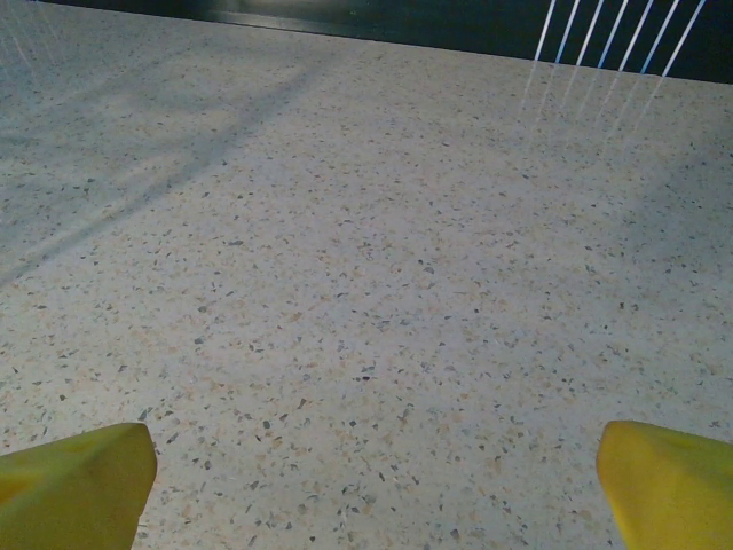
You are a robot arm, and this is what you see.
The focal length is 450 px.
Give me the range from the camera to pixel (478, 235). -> The camera sees pixel (478, 235) at a depth of 9.7 in.
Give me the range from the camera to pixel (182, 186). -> The camera sees pixel (182, 186) at a depth of 10.4 in.
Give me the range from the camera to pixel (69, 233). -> The camera sees pixel (69, 233) at a depth of 9.3 in.
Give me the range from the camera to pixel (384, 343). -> The camera sees pixel (384, 343) at a depth of 7.8 in.
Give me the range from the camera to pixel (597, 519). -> The camera sees pixel (597, 519) at a depth of 6.0 in.
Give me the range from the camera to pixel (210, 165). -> The camera sees pixel (210, 165) at a depth of 11.0 in.
